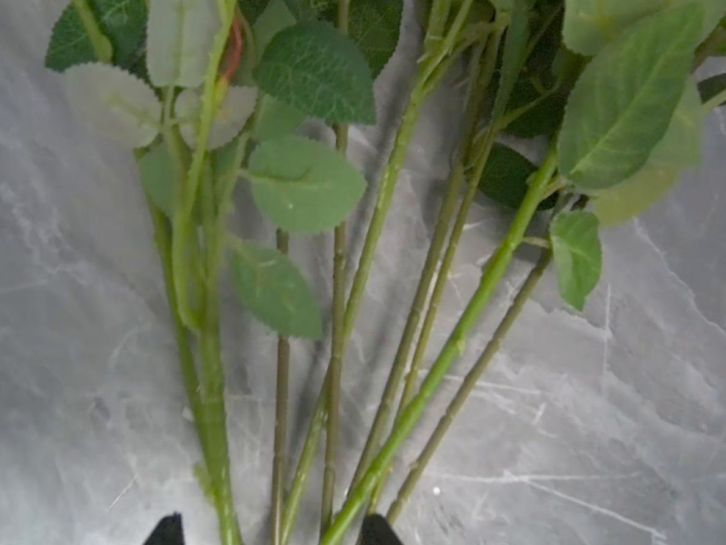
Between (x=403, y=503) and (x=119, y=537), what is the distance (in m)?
0.104

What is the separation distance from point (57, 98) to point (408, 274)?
14.8cm

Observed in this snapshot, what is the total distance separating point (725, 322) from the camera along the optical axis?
0.261 meters

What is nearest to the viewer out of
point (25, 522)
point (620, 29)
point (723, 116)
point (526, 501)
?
point (25, 522)

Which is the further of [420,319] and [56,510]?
[420,319]

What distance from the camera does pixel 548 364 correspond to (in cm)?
20.8

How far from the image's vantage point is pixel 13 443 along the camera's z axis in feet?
0.361

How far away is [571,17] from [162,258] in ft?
0.520

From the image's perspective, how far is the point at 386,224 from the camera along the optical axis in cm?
18.0

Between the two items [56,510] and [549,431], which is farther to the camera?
[549,431]

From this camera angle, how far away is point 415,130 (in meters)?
0.191

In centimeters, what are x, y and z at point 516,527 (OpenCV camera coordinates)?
(6.6, 10.6, 19.1)

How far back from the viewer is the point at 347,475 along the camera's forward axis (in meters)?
0.160

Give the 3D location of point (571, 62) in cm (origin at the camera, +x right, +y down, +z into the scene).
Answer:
(7.6, -7.3, 18.2)

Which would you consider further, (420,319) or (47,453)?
(420,319)

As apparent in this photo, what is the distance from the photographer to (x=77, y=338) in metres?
0.122

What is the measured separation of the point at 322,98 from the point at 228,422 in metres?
0.107

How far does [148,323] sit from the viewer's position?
133 mm

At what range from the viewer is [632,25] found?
0.515 ft

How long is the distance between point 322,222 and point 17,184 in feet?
0.342

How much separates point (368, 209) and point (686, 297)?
182mm

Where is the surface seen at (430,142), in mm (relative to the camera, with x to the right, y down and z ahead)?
(27, -52, 194)

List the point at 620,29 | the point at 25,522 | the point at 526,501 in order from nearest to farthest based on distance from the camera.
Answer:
the point at 25,522, the point at 620,29, the point at 526,501
